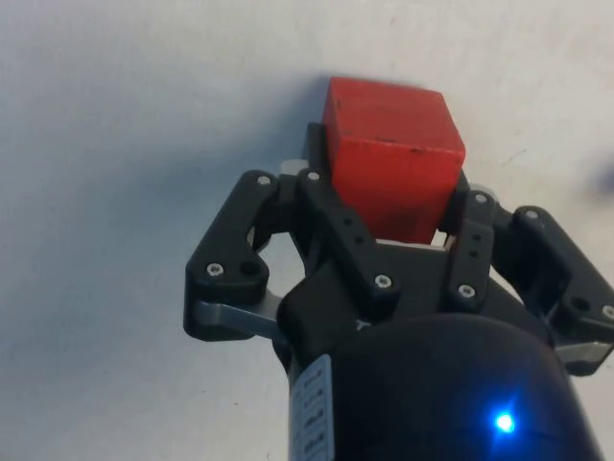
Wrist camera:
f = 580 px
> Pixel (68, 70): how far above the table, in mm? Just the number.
0
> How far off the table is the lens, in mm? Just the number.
241
